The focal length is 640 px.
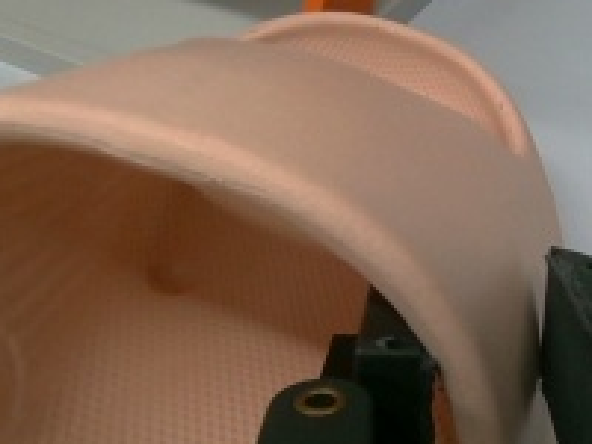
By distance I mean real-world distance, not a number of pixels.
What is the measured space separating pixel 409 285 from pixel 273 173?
0.021 meters

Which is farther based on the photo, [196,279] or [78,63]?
[78,63]

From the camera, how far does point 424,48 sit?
0.574 ft

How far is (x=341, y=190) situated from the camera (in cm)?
7.7

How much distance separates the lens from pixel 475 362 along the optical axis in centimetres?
7.6

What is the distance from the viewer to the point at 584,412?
0.236 feet

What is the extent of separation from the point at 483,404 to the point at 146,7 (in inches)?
9.04

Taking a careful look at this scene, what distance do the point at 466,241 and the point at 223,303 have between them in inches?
3.81

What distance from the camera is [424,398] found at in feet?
0.242

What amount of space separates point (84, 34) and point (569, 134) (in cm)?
17.9

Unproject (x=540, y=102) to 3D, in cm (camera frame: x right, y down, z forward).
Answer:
(8.2, -4.1, 20.8)

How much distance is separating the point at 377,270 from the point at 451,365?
0.049 feet

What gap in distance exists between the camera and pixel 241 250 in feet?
0.579

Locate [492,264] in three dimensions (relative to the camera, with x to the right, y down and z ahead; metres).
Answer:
(0.029, 0.006, 0.091)

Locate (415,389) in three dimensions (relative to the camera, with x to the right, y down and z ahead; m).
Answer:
(0.014, 0.020, 0.073)

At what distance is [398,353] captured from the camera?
7.4 cm

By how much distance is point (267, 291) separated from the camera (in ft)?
0.566

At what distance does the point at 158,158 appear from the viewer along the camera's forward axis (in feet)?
0.264

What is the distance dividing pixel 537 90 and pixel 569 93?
0.011 m
